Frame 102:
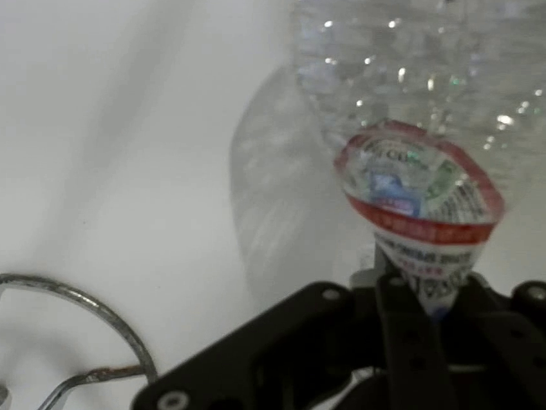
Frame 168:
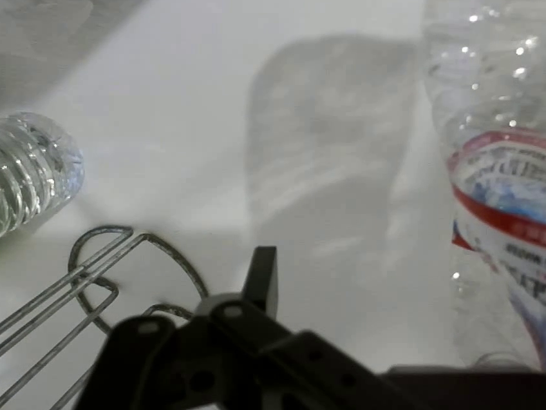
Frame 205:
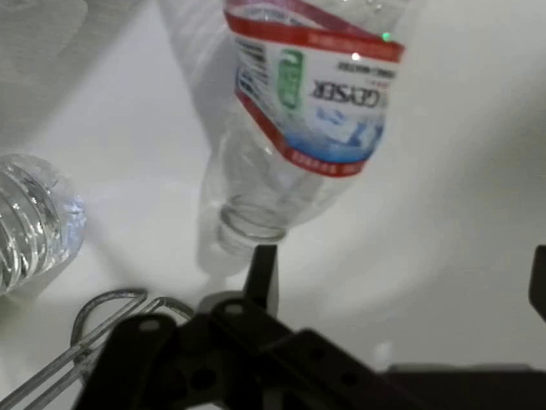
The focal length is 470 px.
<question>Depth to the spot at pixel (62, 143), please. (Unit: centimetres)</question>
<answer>25.8</answer>
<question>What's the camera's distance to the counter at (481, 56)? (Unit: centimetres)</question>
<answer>16.4</answer>
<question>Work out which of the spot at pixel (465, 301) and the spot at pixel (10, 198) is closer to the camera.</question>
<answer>spot at pixel (465, 301)</answer>
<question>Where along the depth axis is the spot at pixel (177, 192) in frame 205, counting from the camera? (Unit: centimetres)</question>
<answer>24.2</answer>
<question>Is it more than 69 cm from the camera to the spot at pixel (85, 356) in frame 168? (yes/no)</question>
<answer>No.</answer>
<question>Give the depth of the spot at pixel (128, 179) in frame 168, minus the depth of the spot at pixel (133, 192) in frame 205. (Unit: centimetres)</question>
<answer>7.6</answer>
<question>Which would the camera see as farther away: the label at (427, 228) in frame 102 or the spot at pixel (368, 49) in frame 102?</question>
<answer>spot at pixel (368, 49) in frame 102</answer>
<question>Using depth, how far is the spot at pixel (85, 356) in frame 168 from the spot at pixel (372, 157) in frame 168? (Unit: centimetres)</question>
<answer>33.5</answer>
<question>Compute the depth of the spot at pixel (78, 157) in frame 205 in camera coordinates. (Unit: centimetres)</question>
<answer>25.8</answer>
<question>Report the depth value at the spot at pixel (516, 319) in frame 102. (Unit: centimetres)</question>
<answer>9.8</answer>
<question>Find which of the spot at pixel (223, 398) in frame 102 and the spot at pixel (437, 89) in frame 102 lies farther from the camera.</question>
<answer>spot at pixel (437, 89) in frame 102</answer>
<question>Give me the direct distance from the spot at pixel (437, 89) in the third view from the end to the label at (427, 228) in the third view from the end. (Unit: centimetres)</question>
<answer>7.8</answer>
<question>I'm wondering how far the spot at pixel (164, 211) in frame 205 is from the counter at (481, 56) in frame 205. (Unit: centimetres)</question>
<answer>16.6</answer>
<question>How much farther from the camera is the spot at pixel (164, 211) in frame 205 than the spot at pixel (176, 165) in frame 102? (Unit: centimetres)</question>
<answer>4.0</answer>
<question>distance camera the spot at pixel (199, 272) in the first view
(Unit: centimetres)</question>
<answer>22.7</answer>
